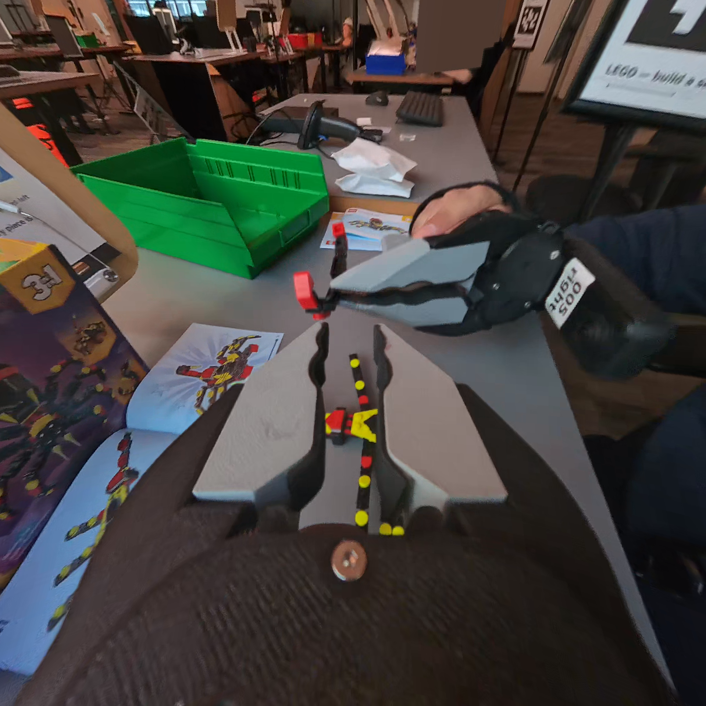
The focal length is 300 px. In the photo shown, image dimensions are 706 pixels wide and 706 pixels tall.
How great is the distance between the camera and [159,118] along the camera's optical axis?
2114mm

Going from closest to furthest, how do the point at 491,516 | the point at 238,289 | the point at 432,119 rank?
1. the point at 491,516
2. the point at 238,289
3. the point at 432,119

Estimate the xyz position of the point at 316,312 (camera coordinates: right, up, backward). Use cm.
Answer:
(-2.0, 2.3, -16.4)

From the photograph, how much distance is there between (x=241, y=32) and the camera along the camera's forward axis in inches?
116.68

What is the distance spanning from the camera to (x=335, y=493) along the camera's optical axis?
216mm

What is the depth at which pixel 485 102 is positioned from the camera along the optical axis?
9.221 feet

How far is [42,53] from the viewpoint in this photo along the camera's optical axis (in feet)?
10.107

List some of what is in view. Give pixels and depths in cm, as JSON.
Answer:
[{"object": "green bin", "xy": [214, 206], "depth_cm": 32.5}, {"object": "small leaflet", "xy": [362, 229], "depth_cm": 49.0}, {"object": "white bag", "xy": [374, 167], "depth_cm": 49.8}, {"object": "grey table", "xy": [477, 374], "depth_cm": 29.2}, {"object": "scanner", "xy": [325, 125], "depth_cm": 70.4}, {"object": "jointed black-and-red lego limb", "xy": [305, 292], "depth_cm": 14.7}]

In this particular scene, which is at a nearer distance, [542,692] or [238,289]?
[542,692]

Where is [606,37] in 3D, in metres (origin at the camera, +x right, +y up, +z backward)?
(0.407, 0.506, -0.475)

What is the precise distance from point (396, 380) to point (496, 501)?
4.3 centimetres

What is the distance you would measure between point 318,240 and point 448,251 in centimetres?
34.0

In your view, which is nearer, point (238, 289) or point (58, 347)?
point (58, 347)

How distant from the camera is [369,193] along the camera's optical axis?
0.536 meters

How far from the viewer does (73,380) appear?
7.96 inches

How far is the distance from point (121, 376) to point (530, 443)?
0.338 metres

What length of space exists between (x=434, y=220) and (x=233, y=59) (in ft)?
11.363

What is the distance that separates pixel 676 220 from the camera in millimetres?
310
